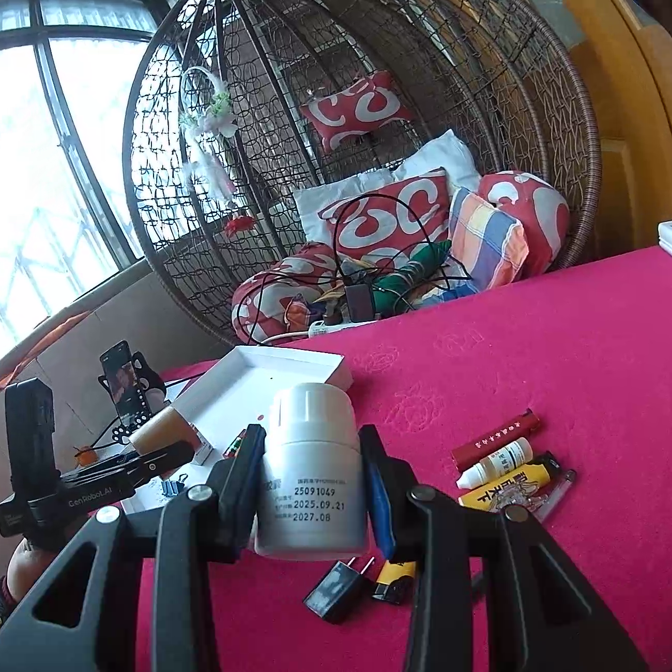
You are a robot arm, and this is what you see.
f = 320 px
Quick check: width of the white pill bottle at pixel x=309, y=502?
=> about 0.030 meters
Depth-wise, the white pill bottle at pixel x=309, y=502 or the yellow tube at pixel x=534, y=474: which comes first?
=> the white pill bottle
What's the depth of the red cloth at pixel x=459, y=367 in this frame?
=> about 0.318 meters
